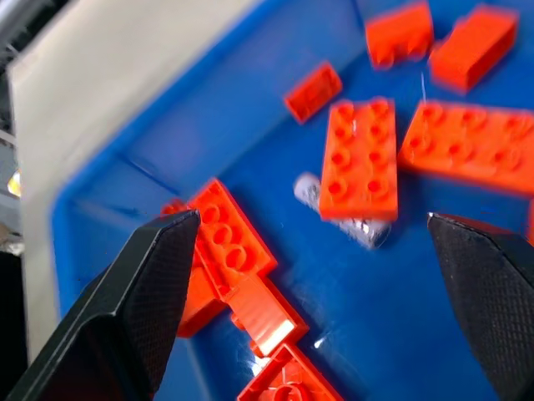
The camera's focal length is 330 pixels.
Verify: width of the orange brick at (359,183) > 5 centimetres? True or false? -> False.
